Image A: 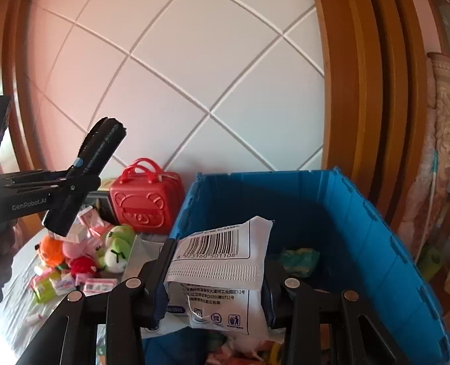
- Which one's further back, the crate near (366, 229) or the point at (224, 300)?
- the crate near (366, 229)
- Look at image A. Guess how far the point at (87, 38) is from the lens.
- 55.1 centimetres
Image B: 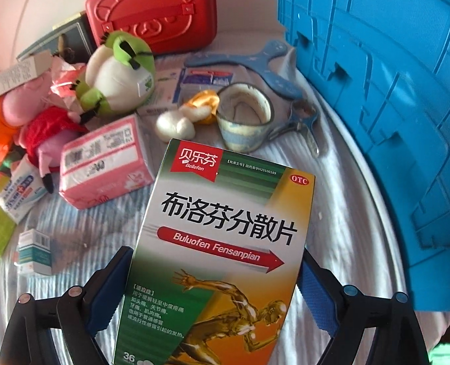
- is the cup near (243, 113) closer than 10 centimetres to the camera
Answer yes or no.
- no
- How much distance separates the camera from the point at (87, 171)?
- 18.1 centimetres
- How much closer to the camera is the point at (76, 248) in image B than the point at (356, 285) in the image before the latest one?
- 14.2 centimetres
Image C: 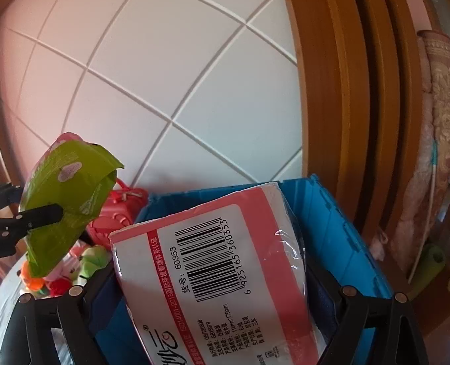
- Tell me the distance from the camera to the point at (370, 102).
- 46.6 centimetres
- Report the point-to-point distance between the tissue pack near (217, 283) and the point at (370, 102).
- 65.4 centimetres
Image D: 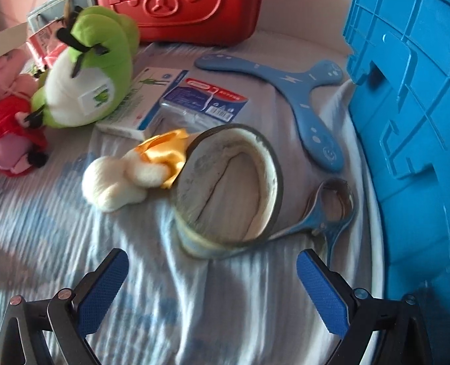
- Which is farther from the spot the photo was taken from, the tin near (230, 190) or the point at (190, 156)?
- the tin near (230, 190)
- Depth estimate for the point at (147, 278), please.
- 12.5 centimetres
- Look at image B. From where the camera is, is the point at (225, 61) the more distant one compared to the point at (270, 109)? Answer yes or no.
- yes
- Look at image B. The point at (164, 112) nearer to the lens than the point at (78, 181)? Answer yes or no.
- no
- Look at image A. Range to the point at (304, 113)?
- 67.5 centimetres
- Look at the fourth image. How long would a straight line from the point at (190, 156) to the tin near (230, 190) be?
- 4.5 centimetres
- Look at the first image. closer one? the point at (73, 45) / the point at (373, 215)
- the point at (373, 215)
